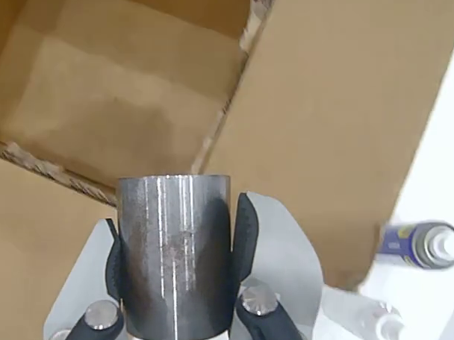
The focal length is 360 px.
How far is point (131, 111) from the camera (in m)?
0.419
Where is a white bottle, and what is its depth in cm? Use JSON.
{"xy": [378, 318], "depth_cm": 29.0}
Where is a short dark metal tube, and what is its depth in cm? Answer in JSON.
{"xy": [172, 251], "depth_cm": 10.2}
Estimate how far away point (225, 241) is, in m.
0.110
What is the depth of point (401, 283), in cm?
39.4
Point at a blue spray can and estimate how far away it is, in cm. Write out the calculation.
Location: (417, 244)
Endpoints: (418, 222), (418, 268)
Apparent span = 268 - 222 = 46 px
Physical span ≈ 4.1 cm
Distance = focal length × physical span / apparent span = 360 × 4.1 / 46 = 32.1 cm
